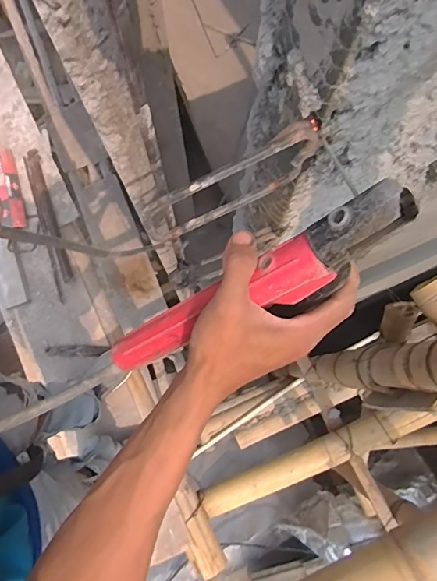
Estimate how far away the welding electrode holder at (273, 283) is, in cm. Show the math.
Edges: (124, 371), (412, 197)
Real size ≈ 25.7 cm
Size in the image = √((412 − 124)² + (371 − 197)²) = 336 px
Focal length ≈ 440 px
Distance = focal length × real size / size in the image = 440 × 25.7 / 336 = 33.7 cm
